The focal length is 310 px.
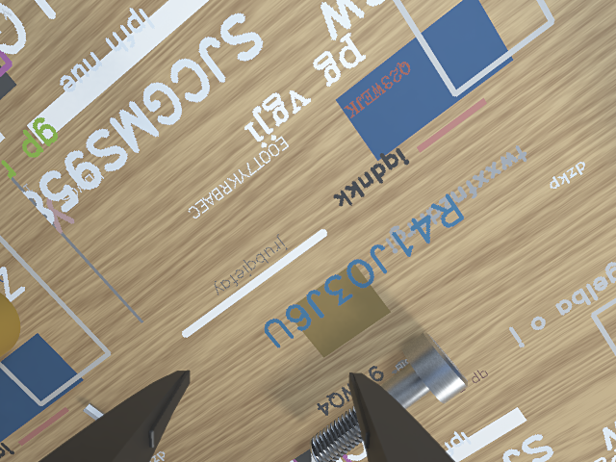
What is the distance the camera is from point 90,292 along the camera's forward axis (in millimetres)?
208

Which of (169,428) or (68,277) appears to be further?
(169,428)

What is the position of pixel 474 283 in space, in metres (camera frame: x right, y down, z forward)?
(0.111, 0.035, 0.209)

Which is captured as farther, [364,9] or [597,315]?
[597,315]

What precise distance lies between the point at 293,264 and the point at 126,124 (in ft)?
0.435

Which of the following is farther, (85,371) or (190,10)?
(85,371)

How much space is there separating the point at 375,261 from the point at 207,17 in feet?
0.579

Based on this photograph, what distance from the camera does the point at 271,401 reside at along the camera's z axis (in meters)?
0.224

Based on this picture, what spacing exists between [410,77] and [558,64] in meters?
0.087

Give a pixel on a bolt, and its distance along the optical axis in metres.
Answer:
(401, 389), 0.193 metres

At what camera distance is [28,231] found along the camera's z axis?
20.1 cm

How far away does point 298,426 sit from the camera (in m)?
0.227

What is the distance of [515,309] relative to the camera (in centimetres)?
21.2

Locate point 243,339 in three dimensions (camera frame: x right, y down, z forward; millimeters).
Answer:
(-44, 74, 215)

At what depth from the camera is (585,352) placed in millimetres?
218

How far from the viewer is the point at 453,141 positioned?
19.2 centimetres

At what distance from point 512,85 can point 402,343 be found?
17.6 cm

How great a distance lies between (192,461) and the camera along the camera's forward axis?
23.2 cm
